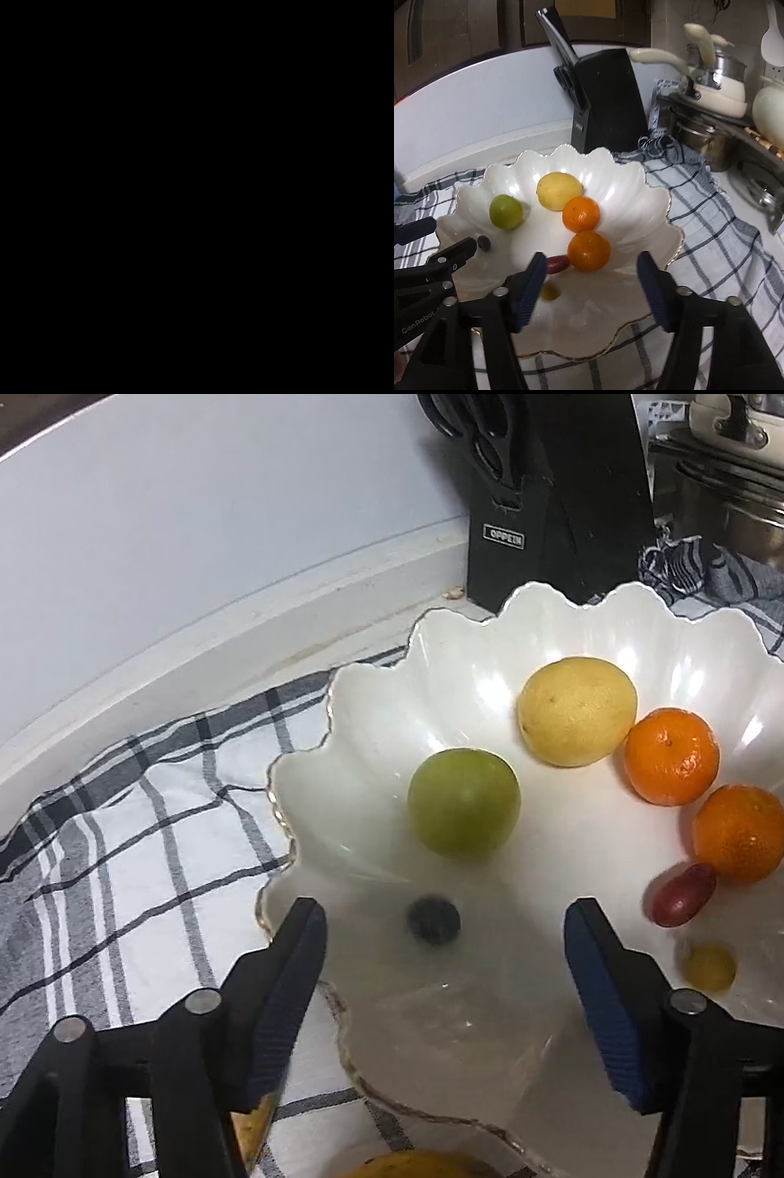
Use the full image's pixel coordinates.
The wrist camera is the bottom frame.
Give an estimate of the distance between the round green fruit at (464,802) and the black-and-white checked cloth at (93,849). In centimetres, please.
Estimated: 25.0 cm.
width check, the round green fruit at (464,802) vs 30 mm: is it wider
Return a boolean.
True
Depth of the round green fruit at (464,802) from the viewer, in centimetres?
About 19.6 cm from the camera.
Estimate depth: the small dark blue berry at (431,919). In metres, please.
0.193 m or so.
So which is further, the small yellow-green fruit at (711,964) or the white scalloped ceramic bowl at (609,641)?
The white scalloped ceramic bowl sits farther back.
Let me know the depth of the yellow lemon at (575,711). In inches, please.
8.6 in.
